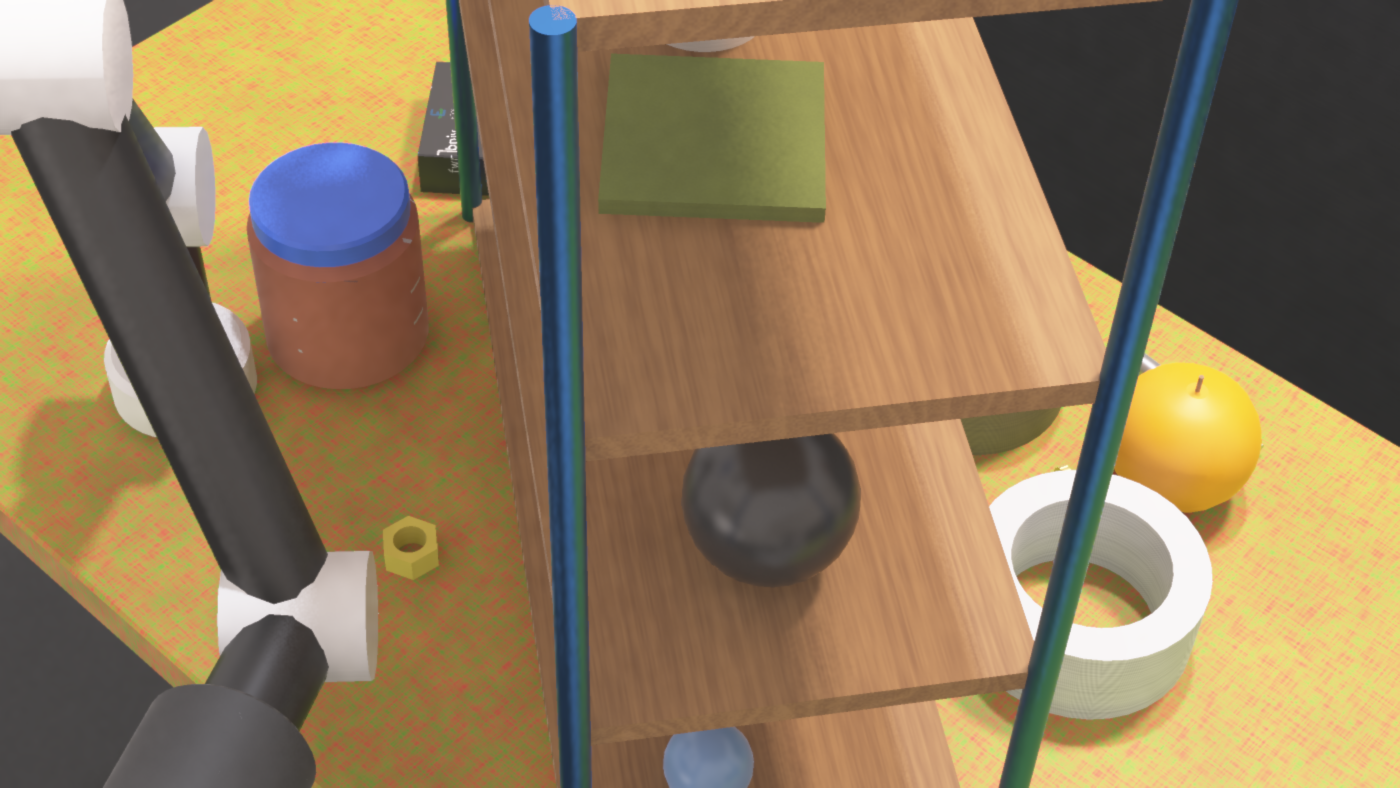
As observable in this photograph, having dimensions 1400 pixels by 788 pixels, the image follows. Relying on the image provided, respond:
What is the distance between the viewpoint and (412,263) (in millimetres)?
1095

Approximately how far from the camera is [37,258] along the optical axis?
1190mm

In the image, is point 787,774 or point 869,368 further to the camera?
point 787,774

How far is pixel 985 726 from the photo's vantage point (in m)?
1.003

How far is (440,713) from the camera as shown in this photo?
999 mm

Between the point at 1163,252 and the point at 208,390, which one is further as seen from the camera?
the point at 208,390

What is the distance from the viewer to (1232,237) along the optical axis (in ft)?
5.318

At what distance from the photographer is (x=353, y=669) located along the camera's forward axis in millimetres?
904

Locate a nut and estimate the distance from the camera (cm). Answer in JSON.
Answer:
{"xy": [409, 535], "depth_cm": 106.0}

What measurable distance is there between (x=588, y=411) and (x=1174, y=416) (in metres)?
0.456

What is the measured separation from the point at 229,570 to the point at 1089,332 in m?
0.386

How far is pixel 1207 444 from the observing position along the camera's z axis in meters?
1.042

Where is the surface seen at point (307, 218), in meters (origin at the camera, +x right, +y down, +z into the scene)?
(-0.194, -0.087, 1.066)

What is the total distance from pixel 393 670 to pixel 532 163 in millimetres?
348

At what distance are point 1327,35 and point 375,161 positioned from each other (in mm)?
702

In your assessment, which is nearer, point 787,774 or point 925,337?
point 925,337

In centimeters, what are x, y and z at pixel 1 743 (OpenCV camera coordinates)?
(-62.8, 31.4, 193.9)

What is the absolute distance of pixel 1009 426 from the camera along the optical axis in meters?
1.100
